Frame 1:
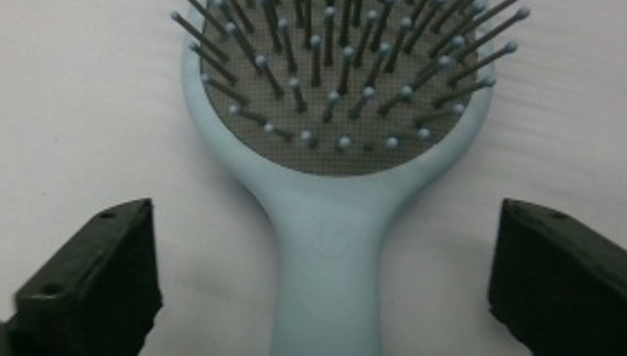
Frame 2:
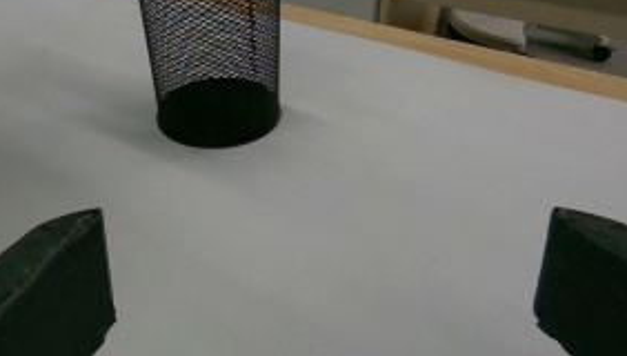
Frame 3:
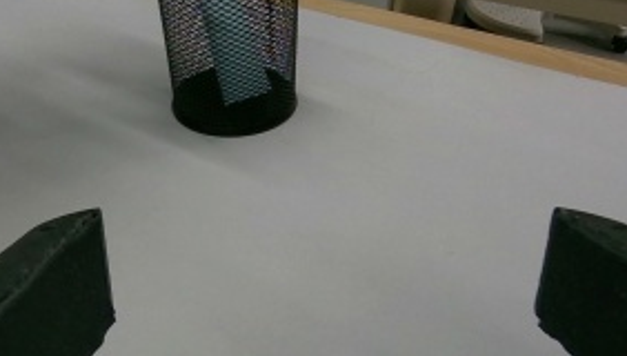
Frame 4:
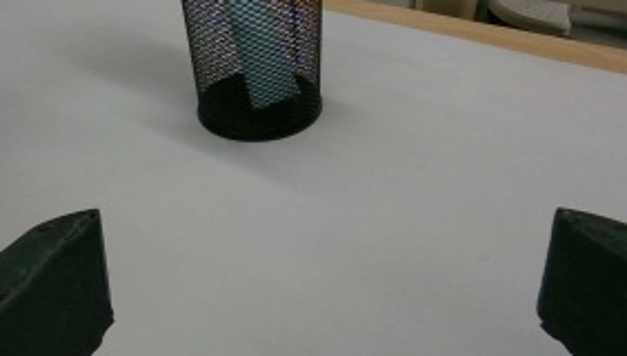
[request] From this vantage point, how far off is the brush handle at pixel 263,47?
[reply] Roughly 0.261 m.
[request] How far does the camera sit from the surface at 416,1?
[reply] Roughly 1.489 m.
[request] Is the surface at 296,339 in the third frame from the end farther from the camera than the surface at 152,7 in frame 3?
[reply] No.
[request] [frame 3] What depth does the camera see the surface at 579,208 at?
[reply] Roughly 0.253 m.
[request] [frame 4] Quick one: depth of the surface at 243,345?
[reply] Roughly 0.184 m.
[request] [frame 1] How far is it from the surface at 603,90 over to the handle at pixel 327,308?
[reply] Roughly 0.096 m.
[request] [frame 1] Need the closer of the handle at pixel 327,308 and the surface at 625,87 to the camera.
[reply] The handle at pixel 327,308.
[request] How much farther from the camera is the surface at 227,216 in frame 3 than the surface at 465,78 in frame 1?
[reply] 0.140 m.
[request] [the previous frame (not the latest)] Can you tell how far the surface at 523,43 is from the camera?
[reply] Roughly 0.455 m.
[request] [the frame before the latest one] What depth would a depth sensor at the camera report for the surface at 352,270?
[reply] Roughly 0.214 m.
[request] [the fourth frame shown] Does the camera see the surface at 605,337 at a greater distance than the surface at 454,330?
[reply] No.
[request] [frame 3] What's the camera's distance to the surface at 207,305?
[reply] Roughly 0.196 m.
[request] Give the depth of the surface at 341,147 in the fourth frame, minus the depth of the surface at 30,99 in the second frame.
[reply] -0.048 m.
